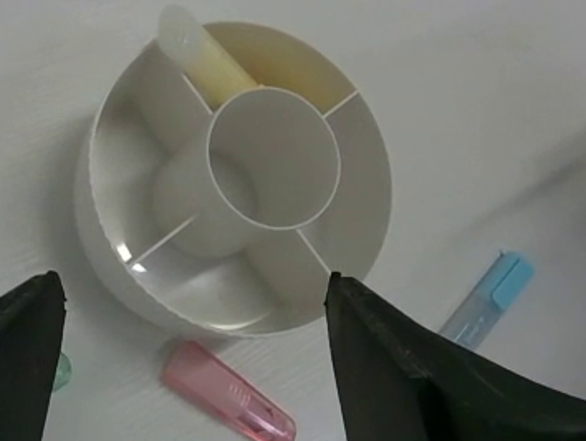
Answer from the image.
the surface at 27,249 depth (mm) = 332
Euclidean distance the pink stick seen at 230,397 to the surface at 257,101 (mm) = 167
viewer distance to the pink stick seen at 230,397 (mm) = 355
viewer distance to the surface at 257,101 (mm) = 282
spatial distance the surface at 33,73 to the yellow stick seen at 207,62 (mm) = 123
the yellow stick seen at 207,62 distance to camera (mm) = 290
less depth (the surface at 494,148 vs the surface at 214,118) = surface at 214,118
